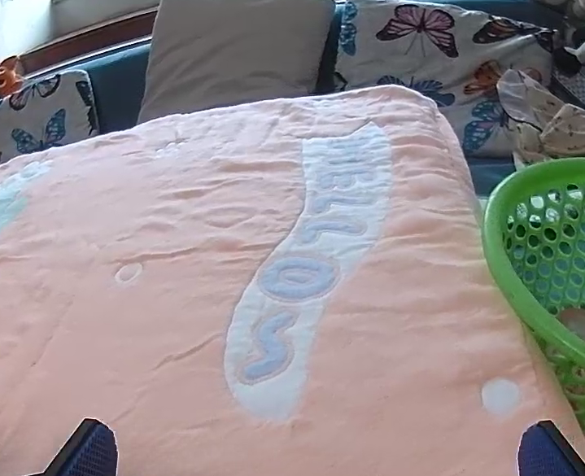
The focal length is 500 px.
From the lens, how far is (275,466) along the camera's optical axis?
0.227 m

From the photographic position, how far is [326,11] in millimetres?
1282

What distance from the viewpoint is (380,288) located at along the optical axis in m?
0.327

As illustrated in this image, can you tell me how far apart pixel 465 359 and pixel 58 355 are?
27.4 centimetres

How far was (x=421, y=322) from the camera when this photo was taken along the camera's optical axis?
0.292 meters

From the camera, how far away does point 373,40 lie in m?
1.249

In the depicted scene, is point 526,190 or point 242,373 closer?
point 242,373

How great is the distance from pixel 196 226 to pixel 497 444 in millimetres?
317

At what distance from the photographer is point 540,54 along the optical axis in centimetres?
119.0

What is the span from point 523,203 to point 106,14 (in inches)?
83.84

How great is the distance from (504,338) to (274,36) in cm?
119.3

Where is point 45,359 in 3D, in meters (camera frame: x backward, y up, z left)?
(-0.324, -0.084, 0.180)

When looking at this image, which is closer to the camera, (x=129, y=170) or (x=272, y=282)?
(x=272, y=282)

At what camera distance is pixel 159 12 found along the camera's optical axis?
1.328 metres

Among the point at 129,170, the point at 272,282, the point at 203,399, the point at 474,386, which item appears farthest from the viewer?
the point at 129,170

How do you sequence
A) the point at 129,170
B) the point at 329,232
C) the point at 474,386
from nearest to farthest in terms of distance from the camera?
1. the point at 474,386
2. the point at 329,232
3. the point at 129,170

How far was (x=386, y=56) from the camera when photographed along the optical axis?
49.02 inches

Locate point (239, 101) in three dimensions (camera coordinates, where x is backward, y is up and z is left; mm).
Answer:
(-1289, 362, 141)

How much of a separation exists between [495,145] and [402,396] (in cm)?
100.4

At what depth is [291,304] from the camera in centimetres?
33.1

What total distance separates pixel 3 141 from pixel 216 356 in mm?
1464

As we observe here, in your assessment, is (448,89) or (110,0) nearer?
(448,89)

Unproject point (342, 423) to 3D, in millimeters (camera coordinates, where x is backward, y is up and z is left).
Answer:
(-243, -94, -25)
